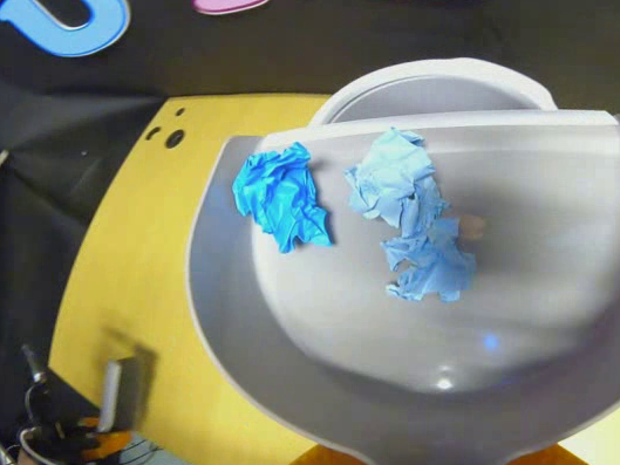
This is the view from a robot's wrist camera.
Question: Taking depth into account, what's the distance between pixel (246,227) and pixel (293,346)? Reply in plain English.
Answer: Measured in 3D, the distance from pixel (246,227) to pixel (293,346) is 0.070 m.

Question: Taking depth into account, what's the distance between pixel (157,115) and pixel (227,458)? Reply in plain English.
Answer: Measured in 3D, the distance from pixel (157,115) to pixel (227,458) is 0.765 m.

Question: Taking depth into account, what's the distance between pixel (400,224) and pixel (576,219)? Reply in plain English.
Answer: Measured in 3D, the distance from pixel (400,224) to pixel (576,219) is 0.080 m.

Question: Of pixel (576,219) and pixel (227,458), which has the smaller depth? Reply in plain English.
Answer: Of the two, pixel (576,219) and pixel (227,458), the one nearest the camera is pixel (576,219).

